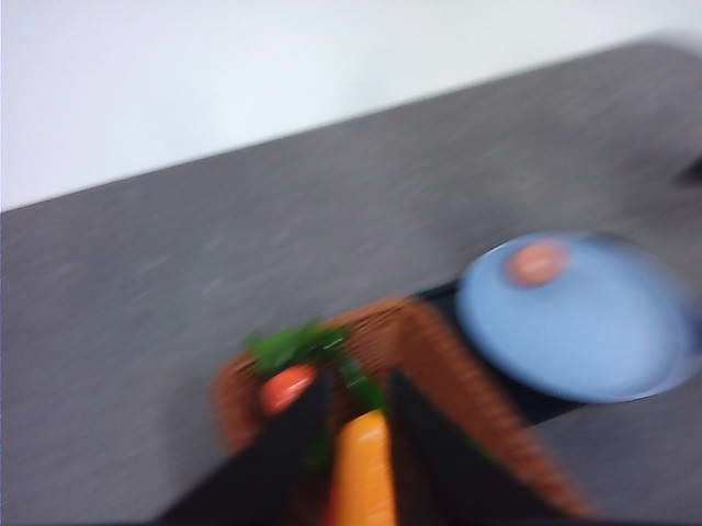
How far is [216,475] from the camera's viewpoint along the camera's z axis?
7.8 cm

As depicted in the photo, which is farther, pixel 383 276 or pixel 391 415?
pixel 383 276

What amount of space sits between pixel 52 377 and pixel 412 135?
1.827 feet

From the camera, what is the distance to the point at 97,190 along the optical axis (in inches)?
27.74

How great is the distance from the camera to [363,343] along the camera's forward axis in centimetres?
44.2

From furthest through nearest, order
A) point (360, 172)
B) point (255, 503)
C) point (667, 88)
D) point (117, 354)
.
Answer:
1. point (667, 88)
2. point (360, 172)
3. point (117, 354)
4. point (255, 503)

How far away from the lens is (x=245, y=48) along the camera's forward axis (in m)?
0.67

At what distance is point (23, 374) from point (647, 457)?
57.0 cm

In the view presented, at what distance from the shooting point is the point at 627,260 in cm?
53.8

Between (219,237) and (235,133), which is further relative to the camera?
(235,133)

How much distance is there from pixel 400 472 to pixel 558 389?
1.240 feet

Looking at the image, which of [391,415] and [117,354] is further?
[117,354]

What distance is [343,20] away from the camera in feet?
2.31

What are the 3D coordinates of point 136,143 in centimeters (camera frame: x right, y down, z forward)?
(-31.6, -16.5, 69.3)

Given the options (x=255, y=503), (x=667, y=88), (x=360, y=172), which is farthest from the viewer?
(x=667, y=88)

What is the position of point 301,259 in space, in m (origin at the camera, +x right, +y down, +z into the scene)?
(-0.075, -0.004, 0.582)

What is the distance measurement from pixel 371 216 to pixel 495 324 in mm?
222

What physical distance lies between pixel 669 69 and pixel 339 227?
68.5 centimetres

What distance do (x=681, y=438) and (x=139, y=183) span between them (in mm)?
701

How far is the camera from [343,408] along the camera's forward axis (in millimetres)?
433

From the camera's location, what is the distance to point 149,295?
0.56 m

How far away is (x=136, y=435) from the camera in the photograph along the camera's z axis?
43.9 centimetres

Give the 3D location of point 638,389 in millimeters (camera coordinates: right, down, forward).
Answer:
(231, 108, 423)
